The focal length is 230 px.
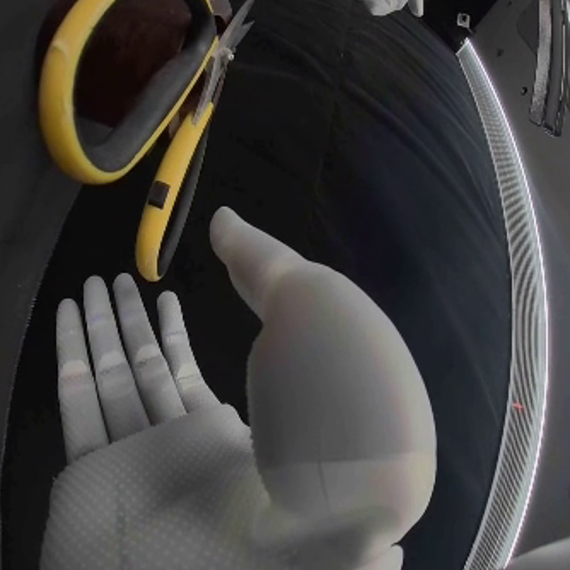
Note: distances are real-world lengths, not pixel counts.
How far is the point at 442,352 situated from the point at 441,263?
291 mm

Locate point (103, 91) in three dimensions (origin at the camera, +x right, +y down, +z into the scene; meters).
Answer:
(-0.098, -0.093, 0.087)

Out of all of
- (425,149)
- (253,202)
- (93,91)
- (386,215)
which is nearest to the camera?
(93,91)

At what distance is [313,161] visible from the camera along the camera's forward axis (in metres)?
0.719

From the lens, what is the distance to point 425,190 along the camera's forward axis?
926 millimetres

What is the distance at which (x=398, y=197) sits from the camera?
833mm

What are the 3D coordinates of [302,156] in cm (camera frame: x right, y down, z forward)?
(6.6, -33.2, 70.9)

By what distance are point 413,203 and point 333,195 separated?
1.333 feet

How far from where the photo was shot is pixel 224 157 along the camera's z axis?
24.15 inches

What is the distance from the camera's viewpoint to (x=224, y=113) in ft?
2.097

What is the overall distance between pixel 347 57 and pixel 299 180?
0.717m

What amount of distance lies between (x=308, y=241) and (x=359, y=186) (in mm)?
279

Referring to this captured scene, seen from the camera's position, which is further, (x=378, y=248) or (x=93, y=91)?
(x=378, y=248)

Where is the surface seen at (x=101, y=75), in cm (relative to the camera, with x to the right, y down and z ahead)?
(-9.4, -9.6, 7.9)

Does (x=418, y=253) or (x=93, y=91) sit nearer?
(x=93, y=91)

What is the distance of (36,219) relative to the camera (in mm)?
107

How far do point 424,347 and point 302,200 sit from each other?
0.592 m

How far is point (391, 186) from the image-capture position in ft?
2.716

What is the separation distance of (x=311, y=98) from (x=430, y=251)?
26.16 inches

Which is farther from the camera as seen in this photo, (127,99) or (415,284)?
(415,284)

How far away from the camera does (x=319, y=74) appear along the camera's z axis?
0.815 m

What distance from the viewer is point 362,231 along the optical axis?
2.411 feet

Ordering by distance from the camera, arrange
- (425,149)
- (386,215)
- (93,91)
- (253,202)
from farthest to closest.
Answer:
(425,149), (386,215), (253,202), (93,91)
